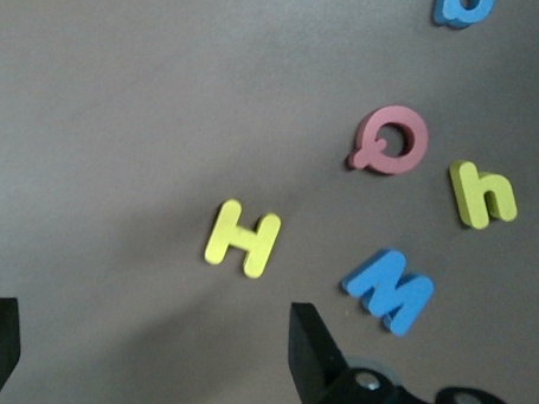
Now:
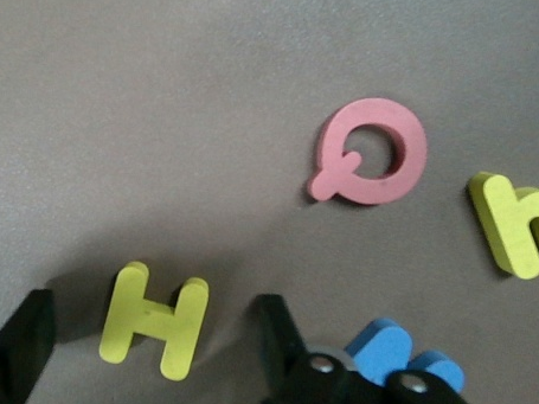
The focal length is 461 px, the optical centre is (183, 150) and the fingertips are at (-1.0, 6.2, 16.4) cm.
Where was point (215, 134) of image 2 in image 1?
[290, 119]
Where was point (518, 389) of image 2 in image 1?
[465, 300]
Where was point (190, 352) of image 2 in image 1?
[265, 259]
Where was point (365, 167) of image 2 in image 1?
[388, 149]
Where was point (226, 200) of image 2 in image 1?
[295, 163]
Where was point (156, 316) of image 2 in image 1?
[245, 235]
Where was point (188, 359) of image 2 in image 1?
[263, 264]
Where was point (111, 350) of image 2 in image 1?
[213, 254]
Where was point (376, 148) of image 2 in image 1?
[395, 138]
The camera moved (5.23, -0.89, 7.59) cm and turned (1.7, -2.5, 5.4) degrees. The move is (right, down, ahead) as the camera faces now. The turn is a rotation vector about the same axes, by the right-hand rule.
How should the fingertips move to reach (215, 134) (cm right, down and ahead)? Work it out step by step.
In image 1: (290, 119)
Lens distortion: small
With the camera's turn undone = (290, 119) rotated by (-1.7, 2.5, -5.4) degrees = (308, 121)
Parallax in x = 308 - 215 = 93 px
Pixels from centre = 308 - 183 = 125 px
Depth = (focal length * move right - pixels from centre * move ahead) / parallax = (461 * 5.23 - 125 * 7.59) / 93 = (2411.03 - 948.75) / 93 = 1462.28 / 93 = 15.7 cm
Right of the camera = (x - centre x) * depth / focal length = (215 - 183) * 15.7 / 461 = 1.1 cm
Down from the camera = (y - centre y) * depth / focal length = (134 - 150) * 15.7 / 461 = -0.5 cm
Offset = (right, down, depth) - fingertips = (1.1, -0.5, 15.7) - (-1.0, 6.2, 16.4) = (2.1, -6.7, -0.7) cm
Would closing now pinch that exact spot? no
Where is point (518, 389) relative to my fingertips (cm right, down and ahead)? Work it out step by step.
In image 1: (465, 300)
Lens distortion: small
With the camera's turn undone = (465, 300) rotated by (-1.7, 2.5, -5.4) degrees = (510, 291)
Parallax in y = 291 - 389 = -98 px
Pixels from centre = 291 - 150 = 141 px
Depth = (focal length * move down - pixels from centre * move ahead) / parallax = (461 * (-0.89) - 141 * 7.59) / (-98) = (-410.29 - 1070.19) / (-98) = -1480.48 / (-98) = 15.1 cm
Right of the camera = (x - centre x) * depth / focal length = (518 - 183) * 15.1 / 461 = 11.0 cm
Down from the camera = (y - centre y) * depth / focal length = (389 - 150) * 15.1 / 461 = 7.8 cm
Offset = (right, down, depth) - fingertips = (11.0, 7.8, 15.1) - (-1.0, 6.2, 16.4) = (12.0, 1.6, -1.3) cm
Would closing now pinch that exact spot? no
